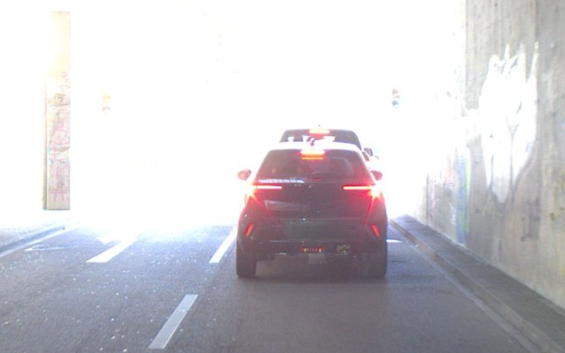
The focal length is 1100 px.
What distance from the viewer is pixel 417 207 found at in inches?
876

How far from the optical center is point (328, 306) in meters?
10.7

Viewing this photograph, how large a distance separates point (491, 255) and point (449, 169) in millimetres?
3905

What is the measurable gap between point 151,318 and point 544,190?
13.0 feet

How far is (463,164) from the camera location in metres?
16.1

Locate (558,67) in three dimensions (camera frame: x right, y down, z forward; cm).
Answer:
(260, -98, 1019)

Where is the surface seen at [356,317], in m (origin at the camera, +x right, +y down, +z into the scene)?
(0.67, 1.21, 9.96)

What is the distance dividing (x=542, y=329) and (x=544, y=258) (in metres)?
1.95

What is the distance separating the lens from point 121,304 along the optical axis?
430 inches

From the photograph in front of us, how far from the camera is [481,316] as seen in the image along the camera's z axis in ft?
32.9

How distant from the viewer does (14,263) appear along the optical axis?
14.6 m

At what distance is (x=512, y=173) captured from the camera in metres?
12.3

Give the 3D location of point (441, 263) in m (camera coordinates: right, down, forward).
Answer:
(2.13, 1.12, 14.76)

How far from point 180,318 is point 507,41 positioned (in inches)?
203

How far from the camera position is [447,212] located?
1793 centimetres

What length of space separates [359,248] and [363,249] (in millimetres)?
194

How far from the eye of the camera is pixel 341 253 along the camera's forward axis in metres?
13.3
